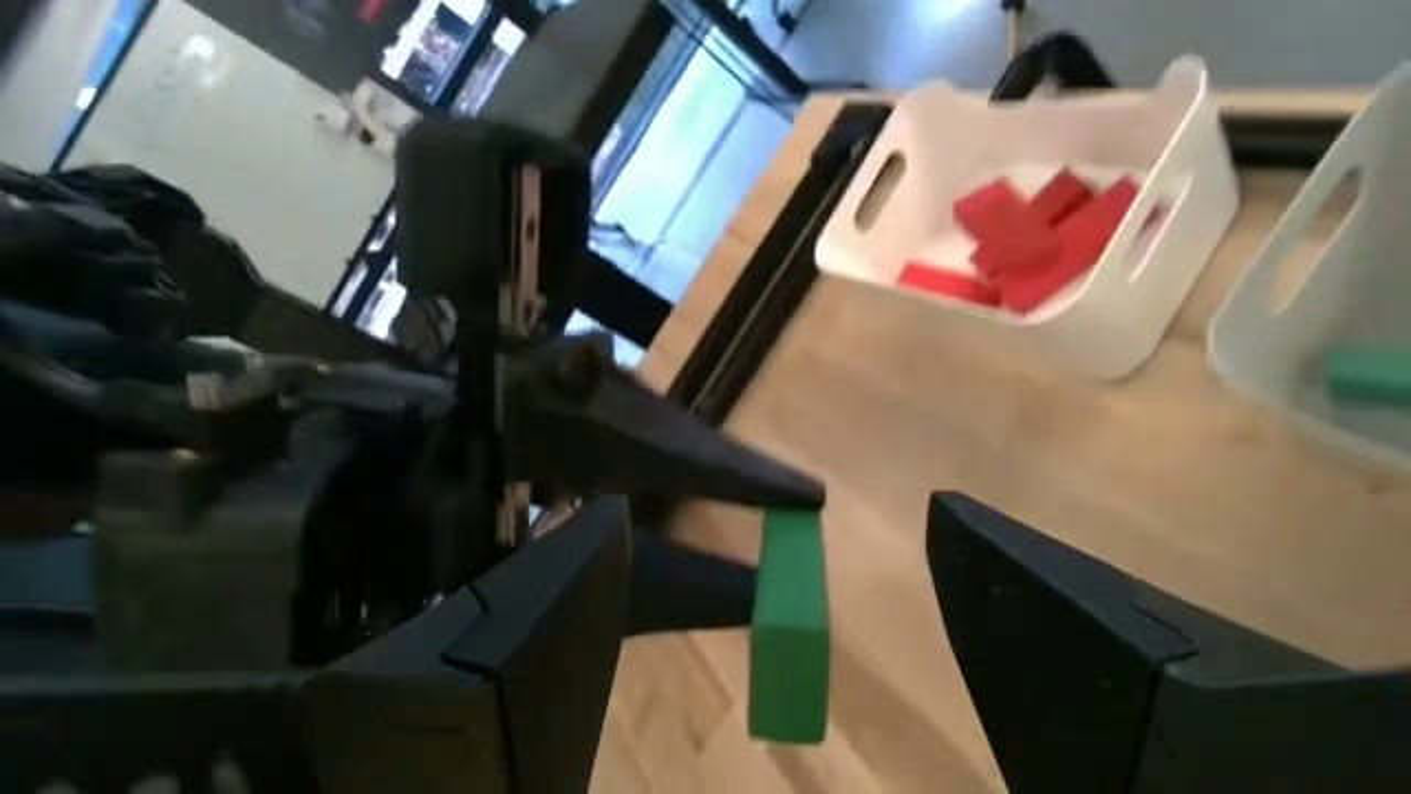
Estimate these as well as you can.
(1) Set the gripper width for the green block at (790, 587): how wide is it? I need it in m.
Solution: It's about 0.013 m across.
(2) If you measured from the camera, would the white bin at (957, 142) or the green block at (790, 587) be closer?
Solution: The green block, I think.
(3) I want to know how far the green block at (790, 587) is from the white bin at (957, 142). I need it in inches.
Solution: Estimated: 16.3 in.
